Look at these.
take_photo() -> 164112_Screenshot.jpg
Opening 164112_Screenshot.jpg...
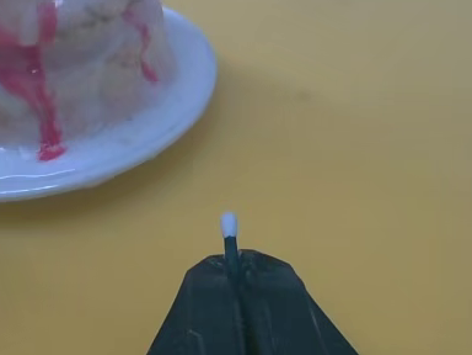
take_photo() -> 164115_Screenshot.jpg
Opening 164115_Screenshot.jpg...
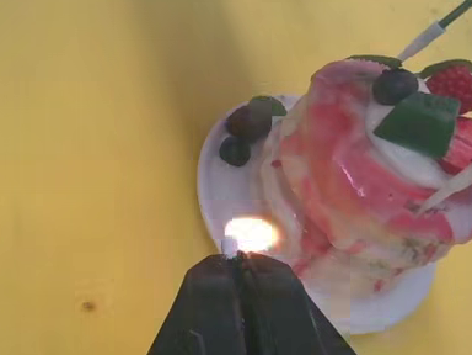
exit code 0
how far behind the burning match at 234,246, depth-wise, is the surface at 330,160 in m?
0.068m
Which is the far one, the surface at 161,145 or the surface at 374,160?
The surface at 161,145
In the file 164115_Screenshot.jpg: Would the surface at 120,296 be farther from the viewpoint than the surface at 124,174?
No
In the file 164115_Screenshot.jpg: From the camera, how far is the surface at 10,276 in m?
0.171m
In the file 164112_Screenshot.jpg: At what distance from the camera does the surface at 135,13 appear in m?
0.137m
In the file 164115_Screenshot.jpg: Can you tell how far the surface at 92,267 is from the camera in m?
0.185m
